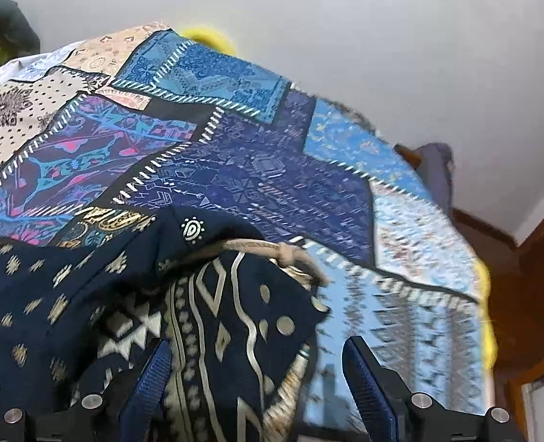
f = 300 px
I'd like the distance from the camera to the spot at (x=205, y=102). 38.8 centimetres.
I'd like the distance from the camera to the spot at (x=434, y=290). 22.6 centimetres.
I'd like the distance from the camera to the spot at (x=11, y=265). 11.1 centimetres.
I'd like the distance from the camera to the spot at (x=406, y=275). 23.3 centimetres.
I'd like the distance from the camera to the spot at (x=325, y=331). 16.0 centimetres.
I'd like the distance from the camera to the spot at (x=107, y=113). 34.5 centimetres.
